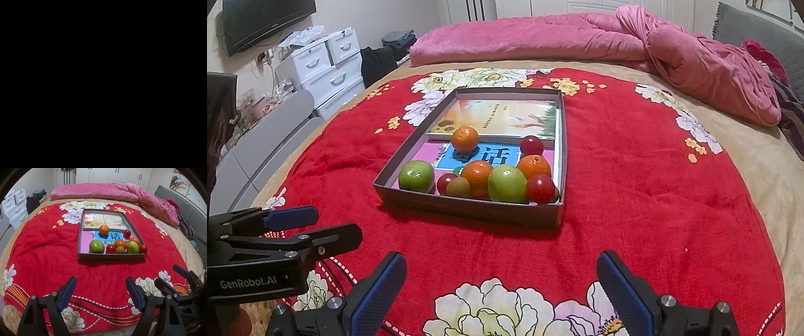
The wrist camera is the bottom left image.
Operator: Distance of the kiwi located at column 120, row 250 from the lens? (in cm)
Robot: About 21.7 cm from the camera.
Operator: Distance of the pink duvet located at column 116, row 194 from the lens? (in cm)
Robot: About 59.6 cm from the camera.
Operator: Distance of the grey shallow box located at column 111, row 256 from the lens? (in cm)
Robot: About 21.9 cm from the camera.
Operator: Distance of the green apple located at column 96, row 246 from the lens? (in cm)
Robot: About 21.0 cm from the camera.
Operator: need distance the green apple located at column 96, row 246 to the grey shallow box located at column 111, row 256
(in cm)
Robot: About 4.9 cm, straight-line.
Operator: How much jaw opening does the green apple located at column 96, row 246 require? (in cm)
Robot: Roughly 4.2 cm.
